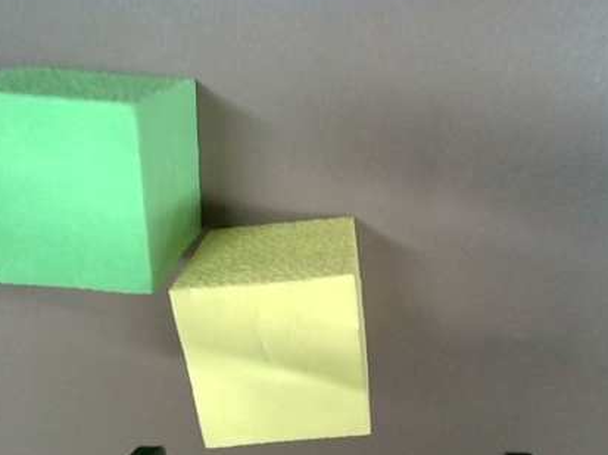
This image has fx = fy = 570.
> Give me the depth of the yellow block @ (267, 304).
18 centimeters
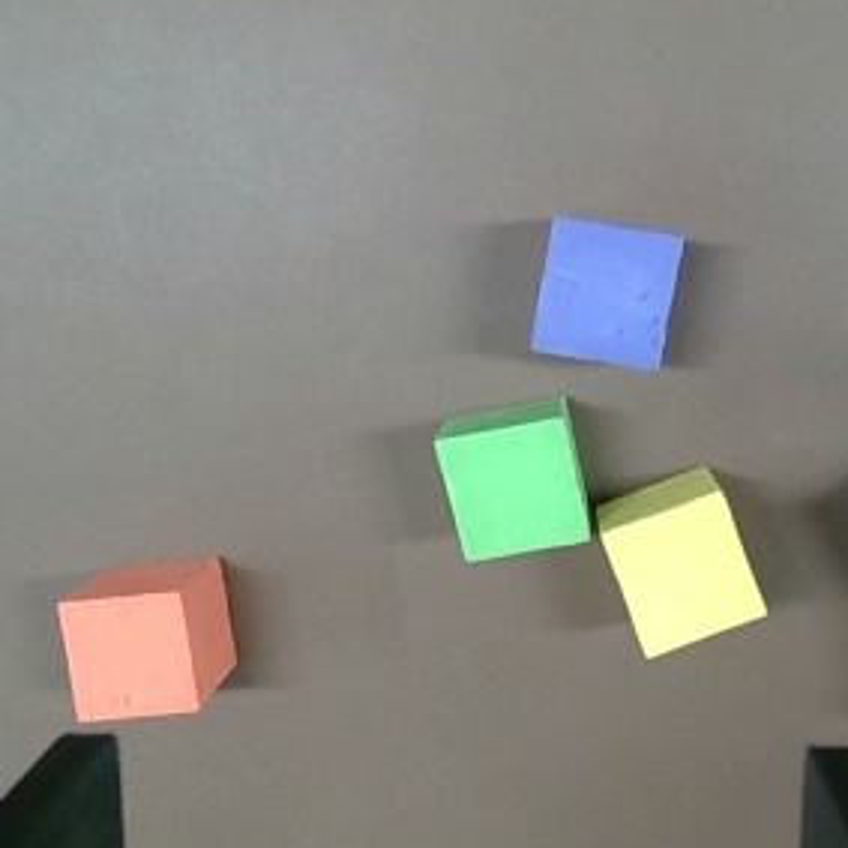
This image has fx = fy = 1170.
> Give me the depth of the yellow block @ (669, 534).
53 centimeters
